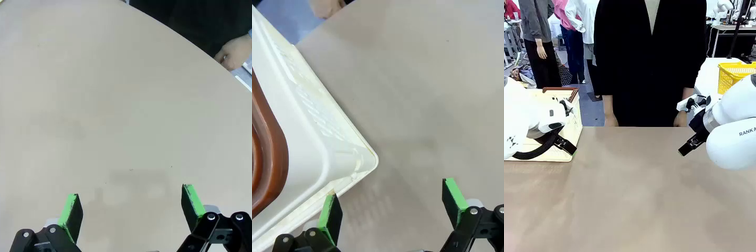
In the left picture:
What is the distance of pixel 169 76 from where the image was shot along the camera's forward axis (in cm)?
30.7

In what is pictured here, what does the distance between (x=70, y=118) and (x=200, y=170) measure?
8.43 inches

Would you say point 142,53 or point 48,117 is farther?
point 142,53

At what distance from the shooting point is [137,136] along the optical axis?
0.277 metres

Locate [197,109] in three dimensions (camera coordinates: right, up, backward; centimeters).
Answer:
(11.8, 2.8, -30.1)

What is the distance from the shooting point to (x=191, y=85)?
0.310 metres

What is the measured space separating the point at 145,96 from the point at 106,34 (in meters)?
0.133

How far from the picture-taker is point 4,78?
268mm

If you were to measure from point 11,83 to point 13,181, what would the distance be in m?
0.155

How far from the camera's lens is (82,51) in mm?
295

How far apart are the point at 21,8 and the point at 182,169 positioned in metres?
0.440

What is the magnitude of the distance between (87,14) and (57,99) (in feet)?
0.590

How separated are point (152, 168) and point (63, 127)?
0.142 m

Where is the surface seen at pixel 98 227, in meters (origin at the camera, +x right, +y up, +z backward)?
(-0.040, -0.144, -0.242)

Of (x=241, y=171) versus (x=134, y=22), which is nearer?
(x=241, y=171)

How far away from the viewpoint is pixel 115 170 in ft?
0.862

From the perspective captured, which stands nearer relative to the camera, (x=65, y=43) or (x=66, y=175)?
(x=66, y=175)

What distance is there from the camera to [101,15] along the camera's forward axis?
31.8cm

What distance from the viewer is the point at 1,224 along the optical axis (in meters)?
0.220

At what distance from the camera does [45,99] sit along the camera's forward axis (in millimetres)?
270

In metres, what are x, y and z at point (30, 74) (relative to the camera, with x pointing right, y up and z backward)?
(-0.156, 0.084, -0.275)
